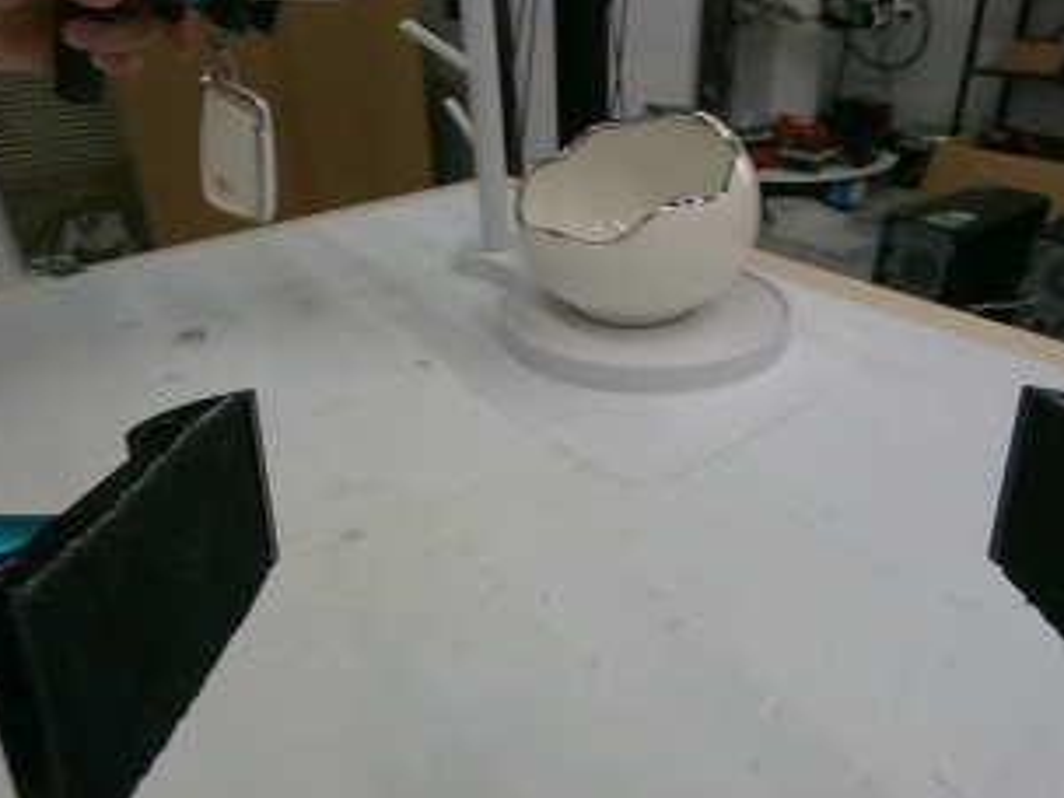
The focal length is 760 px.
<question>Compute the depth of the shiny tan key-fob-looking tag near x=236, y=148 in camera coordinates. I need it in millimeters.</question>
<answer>around 374mm</answer>
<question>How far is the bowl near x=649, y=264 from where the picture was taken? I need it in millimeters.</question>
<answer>around 375mm</answer>
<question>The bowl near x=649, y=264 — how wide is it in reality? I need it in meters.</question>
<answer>around 0.12m</answer>
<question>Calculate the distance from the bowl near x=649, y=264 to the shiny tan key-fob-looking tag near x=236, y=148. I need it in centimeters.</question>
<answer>around 21cm</answer>
